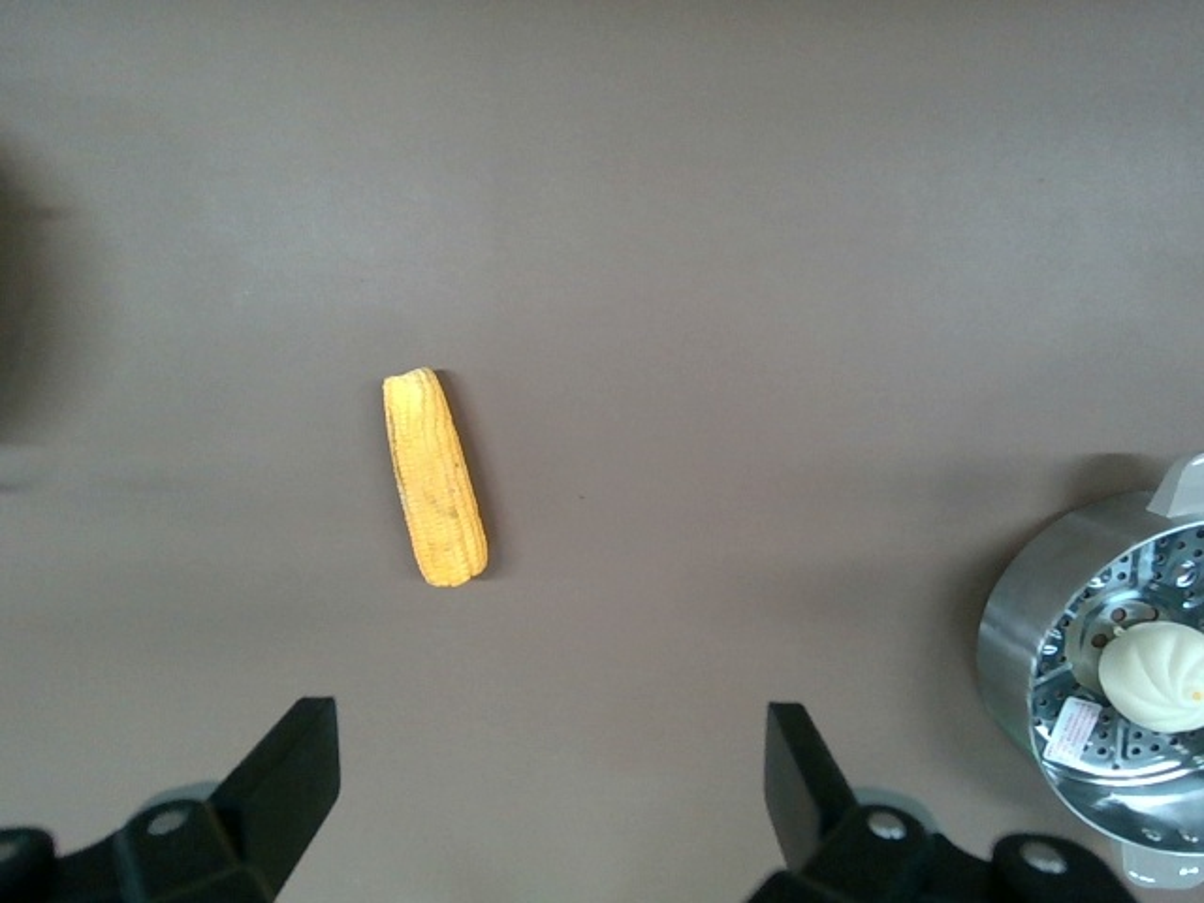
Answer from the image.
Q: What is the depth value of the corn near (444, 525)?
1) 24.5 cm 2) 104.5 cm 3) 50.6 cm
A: 3)
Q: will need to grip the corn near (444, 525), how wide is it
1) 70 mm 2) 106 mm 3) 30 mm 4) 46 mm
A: 4)
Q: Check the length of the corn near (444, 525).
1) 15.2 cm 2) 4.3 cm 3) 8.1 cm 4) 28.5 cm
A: 1)
